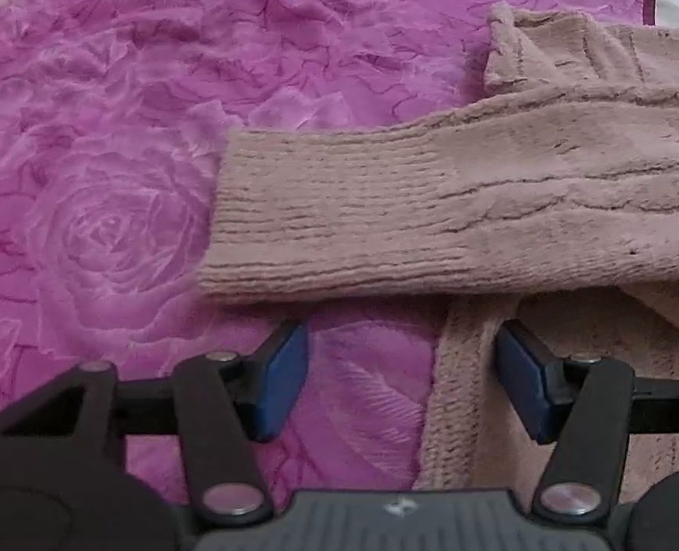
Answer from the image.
Input: Between the spot at [264, 206] and the spot at [532, 537], what's closest to the camera? Use a full sentence.
Output: When the spot at [264, 206] and the spot at [532, 537] are compared by distance to the camera, the closer is the spot at [532, 537].
Input: Quick check: how far is the spot at [89, 180] from the spot at [205, 201]? Use a full sentence.
Output: The distance of the spot at [89, 180] from the spot at [205, 201] is about 5.6 centimeters.
Input: Is the spot at [300, 291] or the spot at [89, 180] the nearer one? Use a full sentence.
Output: Of the spot at [300, 291] and the spot at [89, 180], the camera is closer to the spot at [300, 291].
